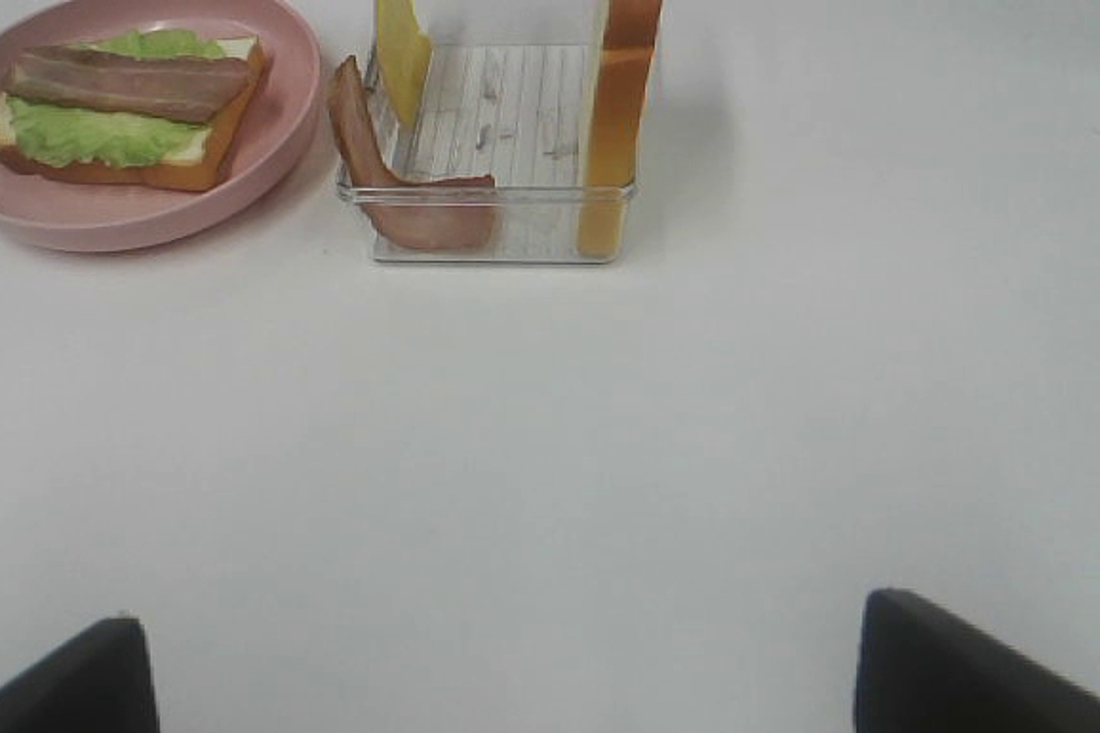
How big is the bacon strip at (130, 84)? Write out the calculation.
Real span ~ 12.7 cm
Edge pixels: (6, 76), (238, 92)
Apparent span = sqrt((238 - 6)**2 + (92 - 76)**2) = 233 px
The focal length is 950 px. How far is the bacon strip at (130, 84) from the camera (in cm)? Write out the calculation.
Depth = focal length * real span / apparent span = 950 * 12.7 / 233 = 51.8 cm
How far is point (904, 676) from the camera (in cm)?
10.8
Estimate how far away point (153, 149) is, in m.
0.474
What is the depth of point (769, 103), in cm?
49.7
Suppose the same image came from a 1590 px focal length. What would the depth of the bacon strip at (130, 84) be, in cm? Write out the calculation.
Depth = focal length * real span / apparent span = 1590 * 12.7 / 233 = 86.7 cm
